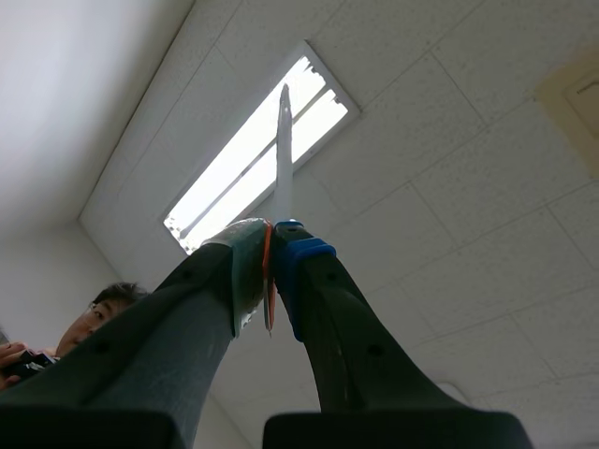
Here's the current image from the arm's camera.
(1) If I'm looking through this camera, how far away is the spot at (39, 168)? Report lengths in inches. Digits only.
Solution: 61.7
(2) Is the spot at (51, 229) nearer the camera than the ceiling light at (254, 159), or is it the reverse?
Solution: ceiling light at (254, 159)
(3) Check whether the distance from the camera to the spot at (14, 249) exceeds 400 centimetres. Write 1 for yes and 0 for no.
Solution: 0
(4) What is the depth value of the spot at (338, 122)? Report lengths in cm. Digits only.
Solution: 129.4
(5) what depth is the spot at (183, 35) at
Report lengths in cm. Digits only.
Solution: 145.5
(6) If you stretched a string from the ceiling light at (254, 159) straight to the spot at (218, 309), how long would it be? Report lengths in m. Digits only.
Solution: 1.527
